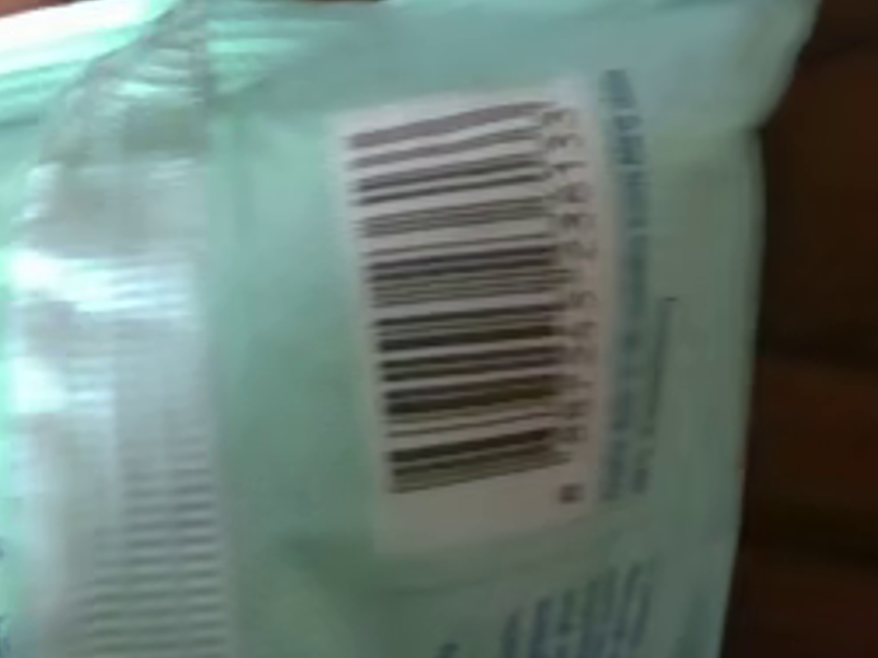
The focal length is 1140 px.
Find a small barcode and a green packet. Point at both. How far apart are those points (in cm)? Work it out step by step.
Small barcode: pixel (470, 166), depth ~ 6.9 cm
Green packet: pixel (215, 288), depth ~ 6.8 cm
Offset across the image ~ 1.7 cm
Depth offset = 6.9 - 6.8 = 0.1 cm
Distance = sqrt(offset across the image**2 + depth offset**2) = sqrt(1.7**2 + 0.1**2) = 1.7 cm
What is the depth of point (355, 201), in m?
0.069
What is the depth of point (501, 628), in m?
0.075
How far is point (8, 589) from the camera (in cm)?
7.2
